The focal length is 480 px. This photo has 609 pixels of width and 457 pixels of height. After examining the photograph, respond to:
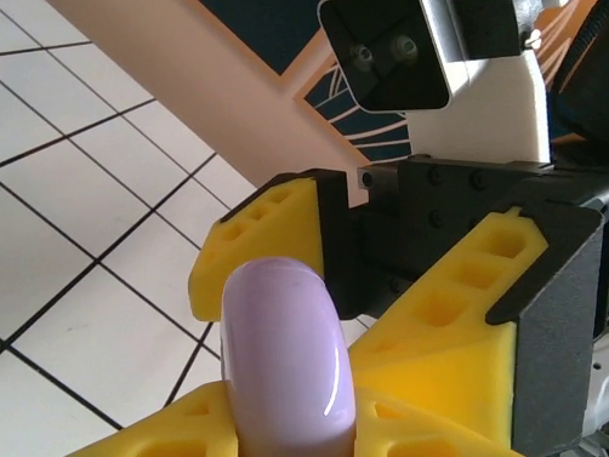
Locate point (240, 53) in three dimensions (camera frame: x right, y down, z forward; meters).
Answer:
(-0.084, -0.231, 0.636)

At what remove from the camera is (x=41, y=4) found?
0.555 meters

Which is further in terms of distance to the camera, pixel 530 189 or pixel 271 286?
pixel 530 189

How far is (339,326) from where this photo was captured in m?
0.080

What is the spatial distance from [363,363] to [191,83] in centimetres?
62.7

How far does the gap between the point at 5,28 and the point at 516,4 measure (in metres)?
0.514

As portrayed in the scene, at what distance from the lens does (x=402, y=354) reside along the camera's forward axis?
9.6 centimetres

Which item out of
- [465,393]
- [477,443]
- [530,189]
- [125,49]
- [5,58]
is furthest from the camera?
[125,49]

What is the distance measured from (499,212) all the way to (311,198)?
7.1 centimetres

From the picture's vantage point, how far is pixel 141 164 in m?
0.480

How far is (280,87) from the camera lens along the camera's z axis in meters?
0.647

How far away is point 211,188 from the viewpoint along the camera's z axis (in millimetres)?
544

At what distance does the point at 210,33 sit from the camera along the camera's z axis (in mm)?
631

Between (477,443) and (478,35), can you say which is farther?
(478,35)

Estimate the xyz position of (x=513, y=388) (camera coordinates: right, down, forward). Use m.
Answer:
(0.042, 0.033, 0.097)

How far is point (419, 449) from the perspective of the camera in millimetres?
70

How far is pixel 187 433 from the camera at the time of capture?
2.77 inches

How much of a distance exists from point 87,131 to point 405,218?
1.243ft

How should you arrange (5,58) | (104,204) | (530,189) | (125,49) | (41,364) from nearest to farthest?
(530,189) → (41,364) → (104,204) → (5,58) → (125,49)

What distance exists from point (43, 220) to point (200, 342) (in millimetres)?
148

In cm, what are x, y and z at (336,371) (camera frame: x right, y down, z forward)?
(0.5, 2.2, 7.3)

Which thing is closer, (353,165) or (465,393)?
(465,393)

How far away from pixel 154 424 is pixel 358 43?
0.123 m
